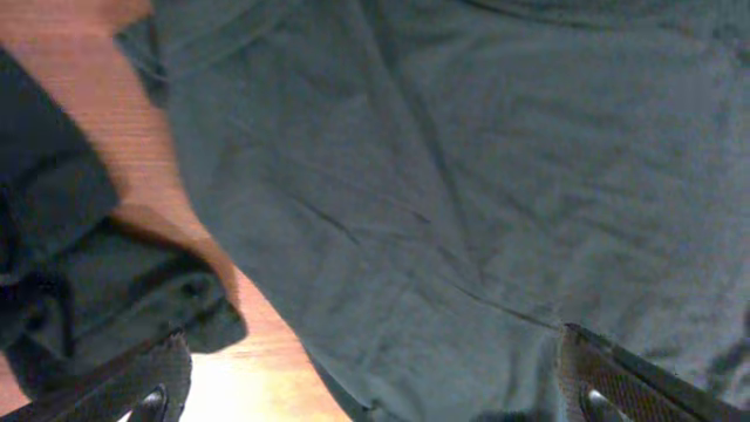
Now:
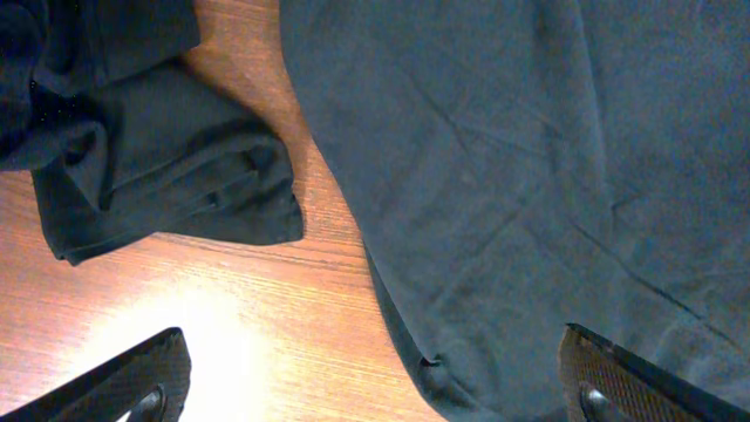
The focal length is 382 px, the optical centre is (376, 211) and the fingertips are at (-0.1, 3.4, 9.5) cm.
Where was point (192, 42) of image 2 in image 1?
[114, 204]
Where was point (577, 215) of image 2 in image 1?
[452, 276]
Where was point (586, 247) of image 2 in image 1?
[465, 298]
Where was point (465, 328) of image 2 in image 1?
[389, 376]
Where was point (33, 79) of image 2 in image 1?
out of view
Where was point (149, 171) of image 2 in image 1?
[103, 318]
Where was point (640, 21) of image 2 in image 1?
[470, 123]
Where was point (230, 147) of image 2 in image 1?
[169, 286]
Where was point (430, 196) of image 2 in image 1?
[337, 286]
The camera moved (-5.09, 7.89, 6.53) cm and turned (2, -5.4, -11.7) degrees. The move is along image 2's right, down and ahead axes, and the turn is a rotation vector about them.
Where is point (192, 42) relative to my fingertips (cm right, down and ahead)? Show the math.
In image 1: (114, 204)
Lens distortion: small
With the camera's turn undone = (114, 204) rotated by (-2, 5.4, 11.7) degrees = (169, 171)
Parallax in y = 171 - 42 = 129 px
Pixels from centre = 171 - 211 = -40 px
Depth = (focal length · move down - pixels from centre · move ahead) / parallax = (382 · 7.89 - (-40) · 6.53) / 129 = (3013.98 - (-261.2)) / 129 = 3275.18 / 129 = 25.4 cm
Right of the camera ≈ -12.3 cm
Down from the camera ≈ -11.3 cm
Offset = (right, down, depth) - fingertips = (-12.3, -11.3, 25.4) - (-0.1, 3.4, 9.5) = (-12.2, -14.7, 15.9) cm
Would closing now pinch that exact spot? no
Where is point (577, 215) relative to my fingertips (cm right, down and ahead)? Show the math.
In image 1: (452, 276)
Lens distortion: small
With the camera's turn undone = (452, 276) rotated by (-2, 5.4, 11.7) degrees = (474, 310)
Parallax in x = 474 - 577 = -103 px
Pixels from centre = 474 - 376 = 98 px
Depth = (focal length · move right - pixels from centre · move ahead) / parallax = (382 · (-5.09) - 98 · 6.53) / (-103) = (-1944.38 - 639.94) / (-103) = -2584.32 / (-103) = 25.1 cm
Right of the camera = (x - centre x) · depth / focal length = (577 - 376) · 25.1 / 382 = 13.2 cm
Down from the camera = (y - centre y) · depth / focal length = (215 - 211) · 25.1 / 382 = 0.3 cm
Offset = (right, down, depth) - fingertips = (13.2, 0.3, 25.1) - (-0.1, 3.4, 9.5) = (13.3, -3.1, 15.6) cm
Would closing now pinch that exact spot? no
